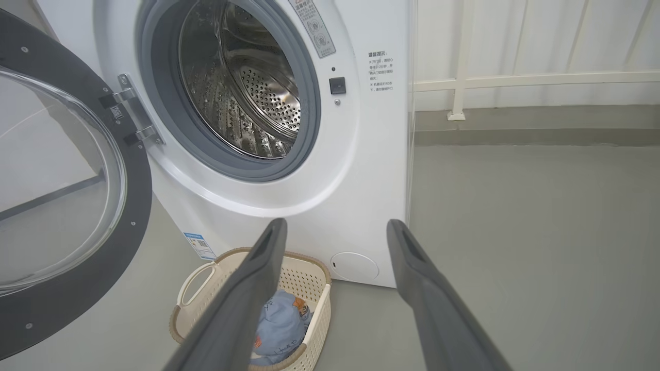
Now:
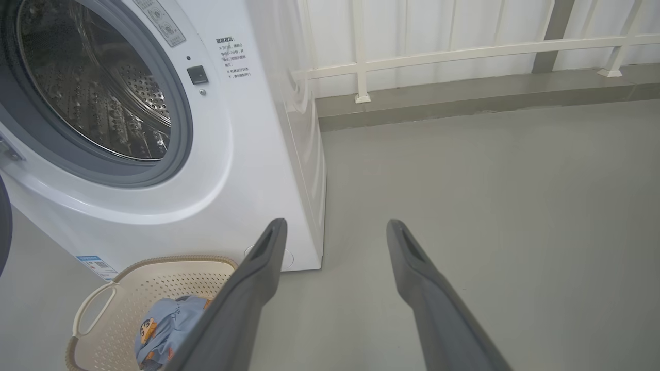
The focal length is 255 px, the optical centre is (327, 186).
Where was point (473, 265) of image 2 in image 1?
[587, 322]
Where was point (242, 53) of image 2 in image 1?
[390, 68]
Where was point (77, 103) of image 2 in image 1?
[205, 99]
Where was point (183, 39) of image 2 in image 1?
[333, 51]
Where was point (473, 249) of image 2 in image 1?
[587, 303]
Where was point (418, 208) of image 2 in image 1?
[519, 244]
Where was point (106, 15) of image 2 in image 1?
[269, 25]
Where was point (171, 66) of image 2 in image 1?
[314, 75]
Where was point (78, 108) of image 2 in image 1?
[206, 104]
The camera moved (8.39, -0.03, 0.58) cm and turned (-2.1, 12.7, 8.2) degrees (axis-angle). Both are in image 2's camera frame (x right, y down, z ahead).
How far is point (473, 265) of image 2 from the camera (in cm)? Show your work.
Same point in image 1: (587, 322)
Lens distortion: too large to triangulate
Depth ≈ 52.5 cm
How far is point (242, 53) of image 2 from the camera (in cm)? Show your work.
Same point in image 1: (390, 68)
Lens distortion: small
With the camera's turn undone = (390, 68) rotated by (2.1, -12.7, -8.2) degrees = (315, 55)
Disparity in x = 315 - 242 = 73 px
Pixels from centre = 315 - 327 = -12 px
Depth = (focal length · move right - pixels from centre · move ahead) / disparity = (255 · 8.39 - (-12) · 0.58) / 73 = (2139.45 - (-6.96)) / 73 = 2146.41 / 73 = 29.4 cm
